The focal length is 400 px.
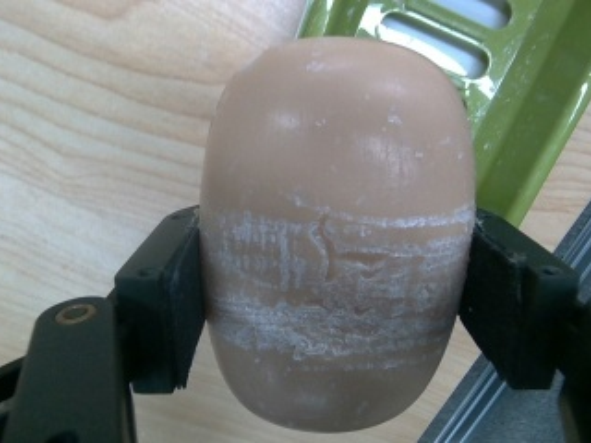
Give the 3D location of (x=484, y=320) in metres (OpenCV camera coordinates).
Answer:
(0.038, 0.020, 0.080)

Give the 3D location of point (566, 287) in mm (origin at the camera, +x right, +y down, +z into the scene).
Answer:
(45, 11, 65)

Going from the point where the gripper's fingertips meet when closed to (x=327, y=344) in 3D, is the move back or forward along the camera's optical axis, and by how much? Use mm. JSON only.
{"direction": "back", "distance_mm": 38}

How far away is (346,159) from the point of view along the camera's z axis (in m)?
0.064

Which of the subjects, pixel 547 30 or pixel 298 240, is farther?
pixel 547 30

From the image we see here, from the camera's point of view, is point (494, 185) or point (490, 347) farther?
point (494, 185)

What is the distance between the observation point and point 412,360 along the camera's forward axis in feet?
0.252

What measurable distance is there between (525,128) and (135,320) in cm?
14.0

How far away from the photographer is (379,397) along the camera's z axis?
7.8 centimetres

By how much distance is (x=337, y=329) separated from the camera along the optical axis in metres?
0.073

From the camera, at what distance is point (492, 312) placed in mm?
77

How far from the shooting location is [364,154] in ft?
0.209

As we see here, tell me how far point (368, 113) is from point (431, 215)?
0.020 m

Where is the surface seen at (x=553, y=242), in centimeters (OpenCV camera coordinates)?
(11.8, 1.0, 18.0)

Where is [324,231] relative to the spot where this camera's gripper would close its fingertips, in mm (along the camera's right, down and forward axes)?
(-7, -5, -46)

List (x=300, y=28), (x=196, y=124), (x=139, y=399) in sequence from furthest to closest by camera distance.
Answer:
(x=139, y=399), (x=196, y=124), (x=300, y=28)

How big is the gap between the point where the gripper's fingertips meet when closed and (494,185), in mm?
74

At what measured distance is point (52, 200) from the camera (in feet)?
0.541

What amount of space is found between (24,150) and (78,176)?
0.021 meters

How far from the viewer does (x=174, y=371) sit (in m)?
0.069

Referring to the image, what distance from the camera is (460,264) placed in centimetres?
7.6

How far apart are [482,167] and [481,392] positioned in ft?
3.829

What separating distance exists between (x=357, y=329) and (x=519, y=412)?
1.335m

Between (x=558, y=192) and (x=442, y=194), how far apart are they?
139 mm

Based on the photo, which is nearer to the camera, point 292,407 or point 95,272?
point 292,407

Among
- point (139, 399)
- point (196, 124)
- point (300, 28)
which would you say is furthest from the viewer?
point (139, 399)

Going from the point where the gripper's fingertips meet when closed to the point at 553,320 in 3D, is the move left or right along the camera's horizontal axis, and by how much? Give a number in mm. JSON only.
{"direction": "right", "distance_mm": 33}
